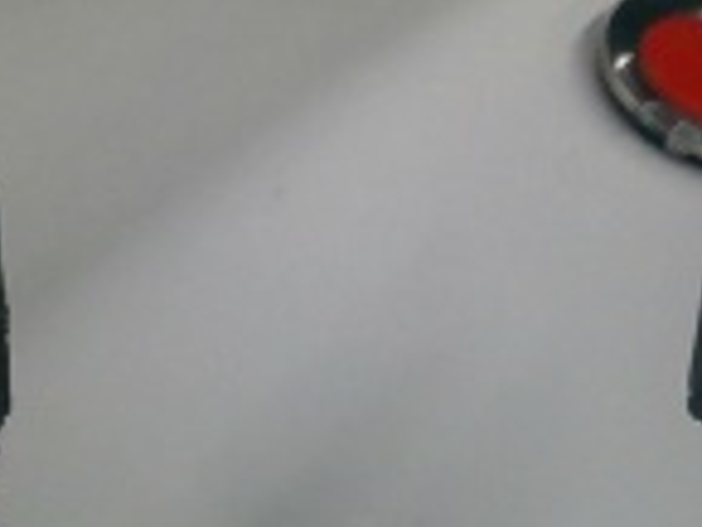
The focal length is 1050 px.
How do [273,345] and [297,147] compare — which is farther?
[297,147]

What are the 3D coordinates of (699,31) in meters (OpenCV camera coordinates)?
(0.091, -0.061, 0.280)

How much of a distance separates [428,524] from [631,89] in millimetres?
123

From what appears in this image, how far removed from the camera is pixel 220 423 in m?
0.201

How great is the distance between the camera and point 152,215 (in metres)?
0.224

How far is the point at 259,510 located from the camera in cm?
19.4

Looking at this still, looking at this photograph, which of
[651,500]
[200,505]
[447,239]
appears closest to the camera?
[200,505]

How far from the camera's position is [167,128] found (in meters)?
0.237

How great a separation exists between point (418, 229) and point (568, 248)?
3.5cm

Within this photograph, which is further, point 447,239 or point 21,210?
point 447,239

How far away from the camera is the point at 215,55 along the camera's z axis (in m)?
0.253

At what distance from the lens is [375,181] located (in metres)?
0.242

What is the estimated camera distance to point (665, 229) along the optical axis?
0.252 m

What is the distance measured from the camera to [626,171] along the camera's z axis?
26.1cm

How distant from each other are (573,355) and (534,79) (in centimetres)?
8.0

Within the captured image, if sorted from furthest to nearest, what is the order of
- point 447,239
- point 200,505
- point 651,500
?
point 447,239 → point 651,500 → point 200,505

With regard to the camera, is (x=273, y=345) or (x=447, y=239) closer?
(x=273, y=345)

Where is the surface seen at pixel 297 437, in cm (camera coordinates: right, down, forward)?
(-1.1, 3.3, 20.3)

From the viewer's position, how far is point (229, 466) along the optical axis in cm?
19.7

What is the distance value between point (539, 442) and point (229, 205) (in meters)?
0.081

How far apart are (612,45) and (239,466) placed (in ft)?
0.479

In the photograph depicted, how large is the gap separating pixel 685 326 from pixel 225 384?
0.337 feet

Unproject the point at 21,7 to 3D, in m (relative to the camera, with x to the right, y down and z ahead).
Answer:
(-0.081, -0.063, 0.248)
